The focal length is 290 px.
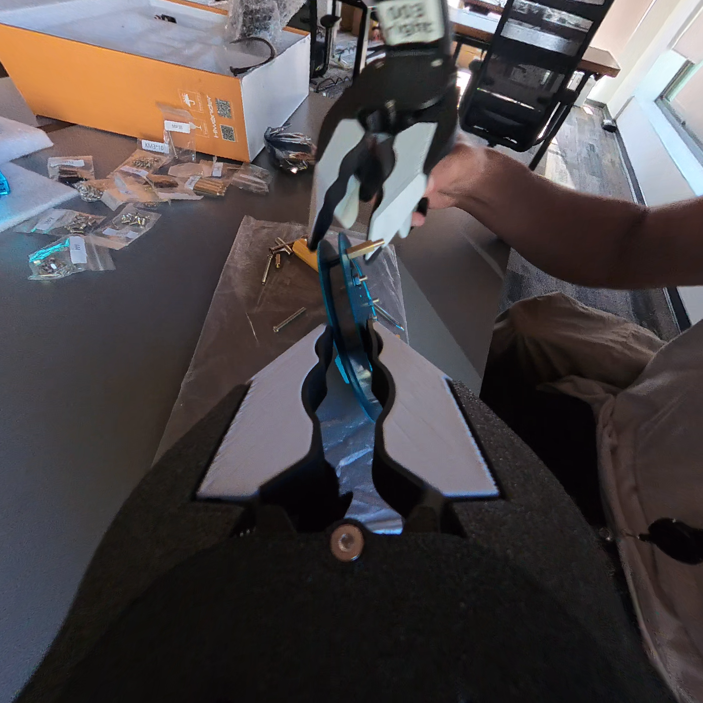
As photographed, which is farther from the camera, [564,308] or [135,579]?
[564,308]

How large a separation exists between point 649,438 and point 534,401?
12.6 centimetres

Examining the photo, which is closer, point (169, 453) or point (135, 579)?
point (135, 579)

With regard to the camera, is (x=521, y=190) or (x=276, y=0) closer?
(x=521, y=190)

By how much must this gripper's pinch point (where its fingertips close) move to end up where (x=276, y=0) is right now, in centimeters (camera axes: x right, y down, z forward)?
(-11.7, -53.5, 31.0)

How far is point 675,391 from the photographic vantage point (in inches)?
12.52

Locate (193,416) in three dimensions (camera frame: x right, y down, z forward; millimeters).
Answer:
(-107, 44, 200)

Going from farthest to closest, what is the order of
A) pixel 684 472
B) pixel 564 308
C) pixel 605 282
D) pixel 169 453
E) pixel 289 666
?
pixel 564 308 → pixel 605 282 → pixel 684 472 → pixel 169 453 → pixel 289 666

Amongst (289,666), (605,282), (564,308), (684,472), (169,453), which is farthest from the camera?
(564,308)

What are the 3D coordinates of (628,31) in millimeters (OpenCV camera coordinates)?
(3427, -3961, 3649)

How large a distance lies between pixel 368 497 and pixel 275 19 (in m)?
0.674

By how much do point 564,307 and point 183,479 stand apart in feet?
1.750

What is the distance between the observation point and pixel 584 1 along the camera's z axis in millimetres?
1327

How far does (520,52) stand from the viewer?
155.1 cm

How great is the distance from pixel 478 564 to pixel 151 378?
0.759 ft

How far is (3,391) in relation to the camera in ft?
0.624

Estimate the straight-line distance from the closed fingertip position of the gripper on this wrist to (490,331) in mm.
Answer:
197

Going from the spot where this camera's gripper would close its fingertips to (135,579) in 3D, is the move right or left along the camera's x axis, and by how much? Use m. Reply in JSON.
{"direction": "left", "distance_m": 0.037}

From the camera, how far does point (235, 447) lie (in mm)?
73

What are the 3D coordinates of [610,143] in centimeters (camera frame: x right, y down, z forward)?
(299.5, -239.9, 340.6)

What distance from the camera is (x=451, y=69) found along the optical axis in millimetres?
201

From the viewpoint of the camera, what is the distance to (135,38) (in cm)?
41.0

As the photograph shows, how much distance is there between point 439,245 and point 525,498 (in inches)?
13.79

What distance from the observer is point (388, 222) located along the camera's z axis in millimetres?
191

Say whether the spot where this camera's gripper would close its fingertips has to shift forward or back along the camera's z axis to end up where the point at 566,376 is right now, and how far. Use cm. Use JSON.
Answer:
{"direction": "forward", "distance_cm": 29.6}

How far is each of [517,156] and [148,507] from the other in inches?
120.90

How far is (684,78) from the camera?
306.2 cm
